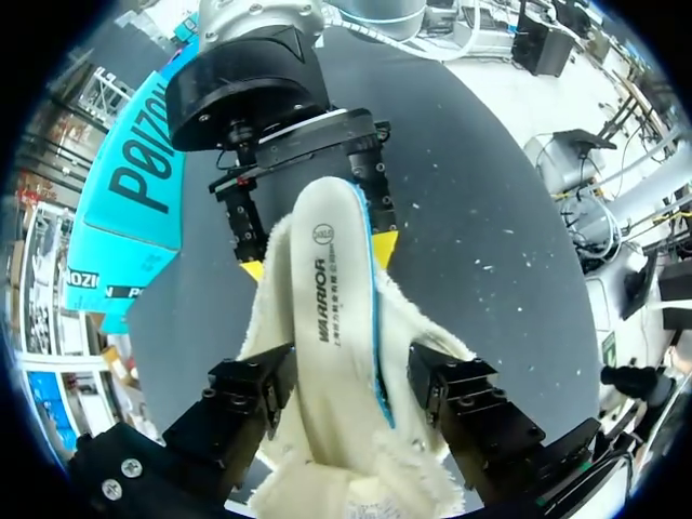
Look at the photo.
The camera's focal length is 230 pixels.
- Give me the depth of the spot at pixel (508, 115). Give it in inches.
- Its depth is about 34.4 inches.
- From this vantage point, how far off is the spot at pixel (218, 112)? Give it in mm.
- I'd estimate 68 millimetres.
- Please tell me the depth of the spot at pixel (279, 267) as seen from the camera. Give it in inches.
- I'd estimate 5.5 inches.
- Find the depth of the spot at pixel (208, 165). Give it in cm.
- Depth: 25.0 centimetres.
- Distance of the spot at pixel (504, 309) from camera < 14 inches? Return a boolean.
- true
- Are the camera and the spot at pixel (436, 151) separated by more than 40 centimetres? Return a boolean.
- false
